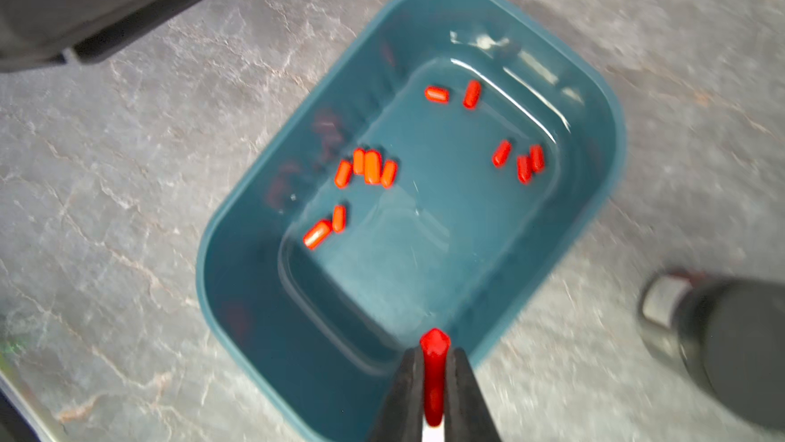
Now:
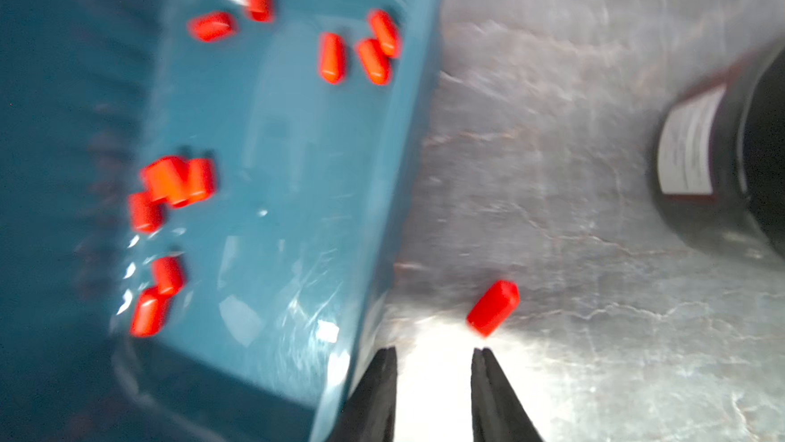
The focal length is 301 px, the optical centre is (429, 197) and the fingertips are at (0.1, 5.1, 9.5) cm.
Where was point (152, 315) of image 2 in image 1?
[320, 238]
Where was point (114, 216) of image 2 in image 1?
[325, 167]
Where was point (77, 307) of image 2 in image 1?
[271, 209]
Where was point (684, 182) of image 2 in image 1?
[656, 314]
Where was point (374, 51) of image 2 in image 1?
[527, 164]
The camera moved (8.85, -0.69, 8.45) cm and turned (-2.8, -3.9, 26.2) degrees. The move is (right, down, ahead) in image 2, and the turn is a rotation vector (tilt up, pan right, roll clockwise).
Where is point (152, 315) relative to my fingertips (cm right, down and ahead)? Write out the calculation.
In image 1: (320, 238)
Lens distortion: small
Without the rotation = (320, 238) rotated by (2.8, 3.9, -26.2) degrees = (368, 261)
Parallax in x = 368 - 152 = 216 px
Pixels from centre = 368 - 429 = -61 px
Depth = (focal length * move right - pixels from centre * move ahead) / parallax = (301 * 8.85 - (-61) * 8.45) / 216 = (2663.85 - (-515.45)) / 216 = 3179.3 / 216 = 14.7 cm
Right of the camera ≈ -13.6 cm
Down from the camera ≈ 5.4 cm
From the fingertips = (right, down, depth) - fingertips = (-13.6, 5.4, 14.7) - (0.1, 5.1, 9.5) = (-13.7, 0.3, 5.2) cm
Would the fingertips close on that exact spot? no
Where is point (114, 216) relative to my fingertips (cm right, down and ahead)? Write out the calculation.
In image 1: (325, 167)
Lens distortion: small
Without the rotation = (325, 167) rotated by (2.8, 3.9, -26.2) degrees = (341, 197)
Parallax in x = 341 - 114 = 227 px
Pixels from centre = 341 - 429 = -88 px
Depth = (focal length * move right - pixels from centre * move ahead) / parallax = (301 * 8.85 - (-88) * 8.45) / 227 = (2663.85 - (-743.6)) / 227 = 3407.45 / 227 = 15.0 cm
Right of the camera = (x - centre x) * depth / focal length = (114 - 429) * 15.0 / 301 = -15.7 cm
Down from the camera = (y - centre y) * depth / focal length = (216 - 197) * 15.0 / 301 = 0.9 cm
From the fingertips = (right, down, depth) - fingertips = (-15.7, 0.9, 15.0) - (0.1, 5.1, 9.5) = (-15.8, -4.2, 5.5) cm
Would the fingertips close on that exact spot? no
